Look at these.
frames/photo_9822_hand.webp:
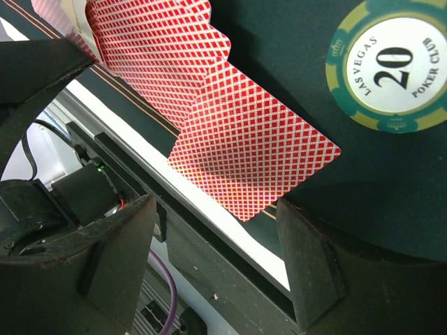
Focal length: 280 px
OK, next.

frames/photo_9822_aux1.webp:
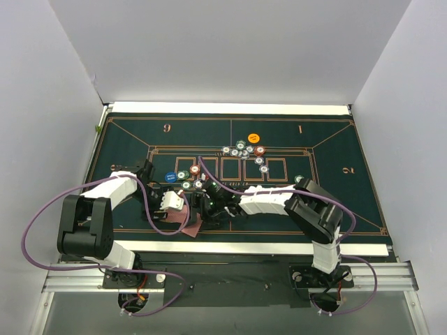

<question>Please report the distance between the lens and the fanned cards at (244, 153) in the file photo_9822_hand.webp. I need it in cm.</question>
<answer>13.4</answer>
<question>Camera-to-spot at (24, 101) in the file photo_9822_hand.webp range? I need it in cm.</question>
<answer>14.6</answer>
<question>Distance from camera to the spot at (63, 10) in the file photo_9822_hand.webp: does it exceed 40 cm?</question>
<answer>no</answer>
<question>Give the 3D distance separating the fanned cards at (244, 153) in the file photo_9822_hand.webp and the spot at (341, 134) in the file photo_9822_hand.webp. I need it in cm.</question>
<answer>4.6</answer>
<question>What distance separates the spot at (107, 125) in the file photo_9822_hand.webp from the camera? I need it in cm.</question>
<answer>28.8</answer>
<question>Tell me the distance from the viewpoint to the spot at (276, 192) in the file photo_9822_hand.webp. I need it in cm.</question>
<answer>13.8</answer>
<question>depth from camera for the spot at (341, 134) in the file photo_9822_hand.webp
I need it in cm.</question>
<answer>10.4</answer>
